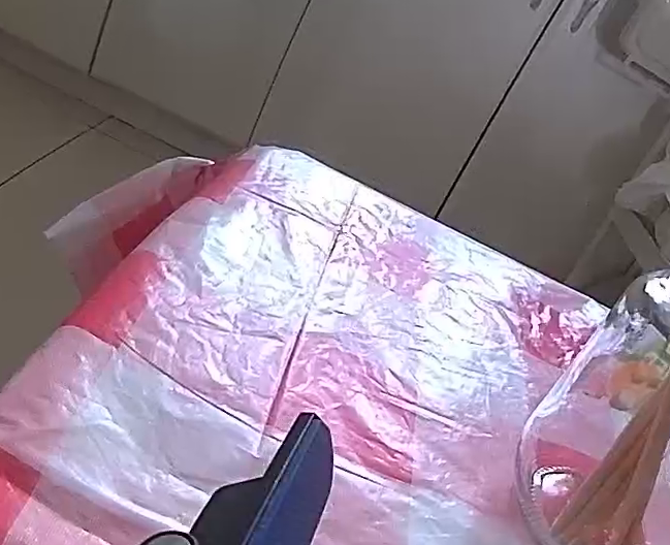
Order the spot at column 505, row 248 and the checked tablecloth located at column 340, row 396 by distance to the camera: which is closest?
The checked tablecloth located at column 340, row 396.
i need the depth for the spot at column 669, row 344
About 17.1cm.
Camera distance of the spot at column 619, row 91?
About 94.4cm.
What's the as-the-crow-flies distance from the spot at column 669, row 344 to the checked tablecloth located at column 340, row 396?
About 12.0cm.
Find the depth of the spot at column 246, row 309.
About 25.3cm.
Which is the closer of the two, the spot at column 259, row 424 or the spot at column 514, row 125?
The spot at column 259, row 424.
